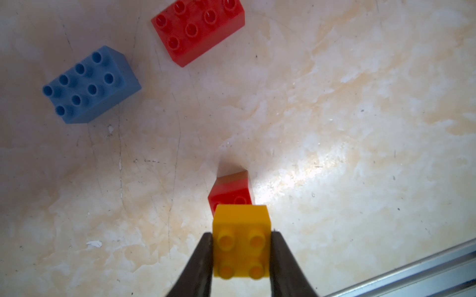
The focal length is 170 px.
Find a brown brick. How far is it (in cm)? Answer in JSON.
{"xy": [233, 177], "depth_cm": 15.3}
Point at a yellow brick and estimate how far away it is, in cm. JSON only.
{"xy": [242, 218], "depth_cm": 9.1}
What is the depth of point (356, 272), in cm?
17.4
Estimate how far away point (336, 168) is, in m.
0.157
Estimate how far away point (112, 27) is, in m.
0.144
